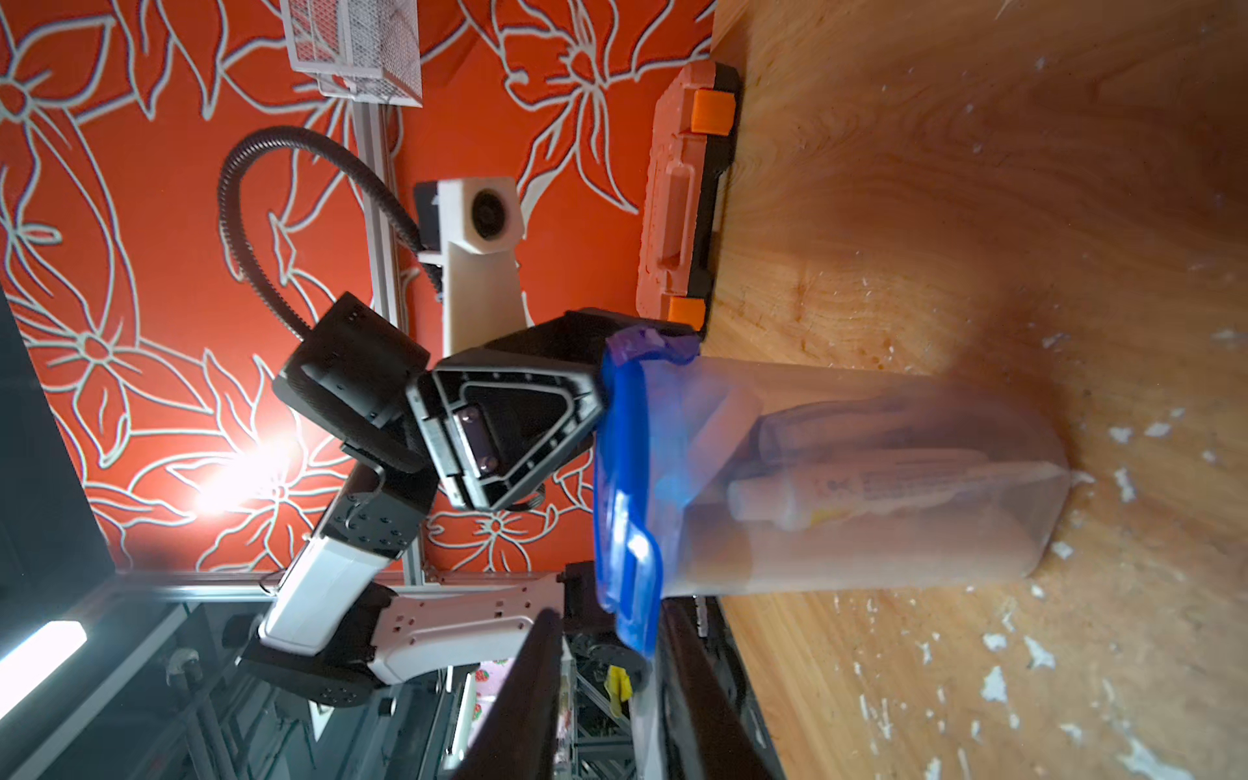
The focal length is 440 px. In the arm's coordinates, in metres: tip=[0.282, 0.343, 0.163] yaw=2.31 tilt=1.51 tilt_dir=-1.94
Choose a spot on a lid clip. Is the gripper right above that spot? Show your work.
Lid clip: pixel (636, 608)
Where the gripper would land: (1189, 650)
Offset right in the picture ≈ -0.030 m
Offset up in the picture ≈ 0.011 m
Picture right, in the arm's axes = (cos(yaw), sin(yaw)) = (cos(2.31), sin(2.31)) = (-0.674, 0.739)
Picture up, in the arm's axes = (-sin(yaw), cos(yaw)) = (-0.739, -0.674)
Move = offset right × picture right + offset up × picture up = -0.030 × (-0.674, 0.739) + 0.011 × (-0.739, -0.674) = (0.012, -0.030) m
Target = tip + move = (0.282, 0.343) + (0.012, -0.030) = (0.294, 0.313) m
Distance to move = √(0.012² + (-0.030)²) = 0.032 m
Lined up (within 0.02 m)? 0.032 ≥ 0.02, so no
